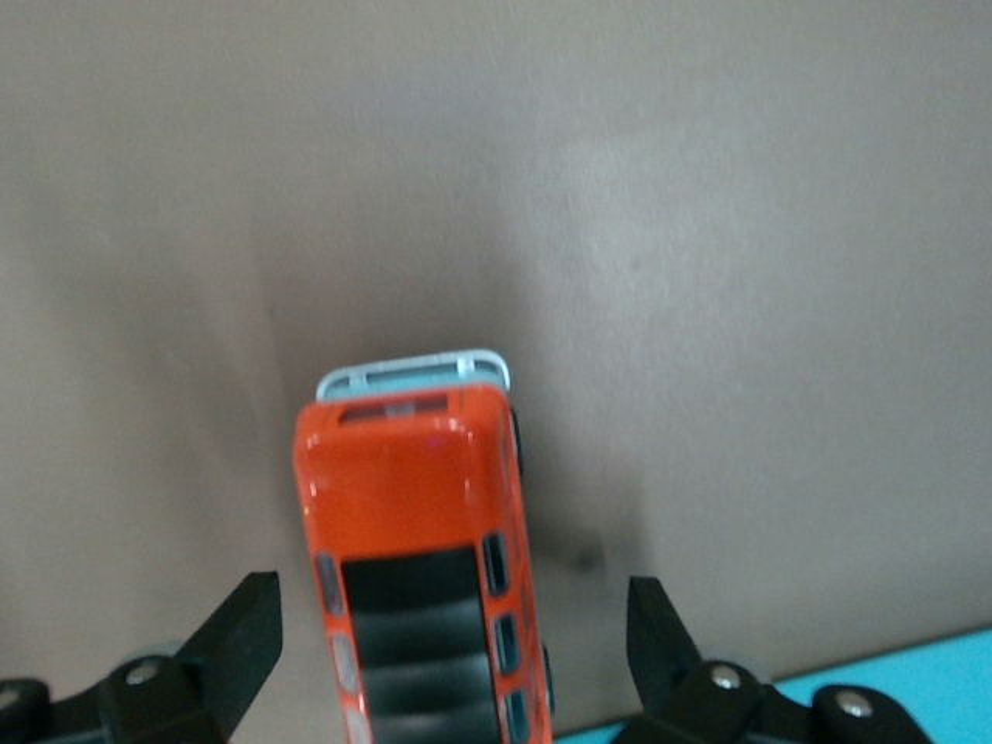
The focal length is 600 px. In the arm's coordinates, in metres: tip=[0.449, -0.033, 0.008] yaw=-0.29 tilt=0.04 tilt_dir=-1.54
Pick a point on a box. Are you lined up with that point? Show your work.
Box: pixel (927, 679)
Spot straight below the gripper: (460, 592)
Offset right in the image: about 0.136 m
Offset up in the image: about -0.032 m
Image right, in the arm's axes = (cos(yaw), sin(yaw)) = (cos(-0.29), sin(-0.29)) = (0.958, -0.286)
Image up, in the arm's axes = (-sin(yaw), cos(yaw)) = (0.286, 0.958)
Move = offset right * image right + offset up * image up = 0.136 * (0.958, -0.286) + (-0.032) * (0.286, 0.958) = (0.121, -0.070) m
Target = tip + move = (0.449, -0.033) + (0.121, -0.070) = (0.570, -0.103) m
Length of the move = sqrt(0.121^2 + (-0.070)^2) = 0.140 m
Lined up (within 0.02 m)? 0.140 >= 0.02, so no
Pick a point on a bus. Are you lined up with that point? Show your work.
Bus: pixel (422, 560)
Spot straight below the gripper: (460, 592)
Offset right in the image: about -0.004 m
Offset up in the image: about 0.029 m
Image right, in the arm's axes = (cos(yaw), sin(yaw)) = (cos(-0.29), sin(-0.29)) = (0.958, -0.286)
Image up, in the arm's axes = (-sin(yaw), cos(yaw)) = (0.286, 0.958)
Move = offset right * image right + offset up * image up = -0.004 * (0.958, -0.286) + 0.029 * (0.286, 0.958) = (0.004, 0.029) m
Target = tip + move = (0.449, -0.033) + (0.004, 0.029) = (0.453, -0.004) m
Length of the move = sqrt(0.004^2 + 0.029^2) = 0.029 m
Lined up (within 0.02 m)? 0.029 >= 0.02, so no
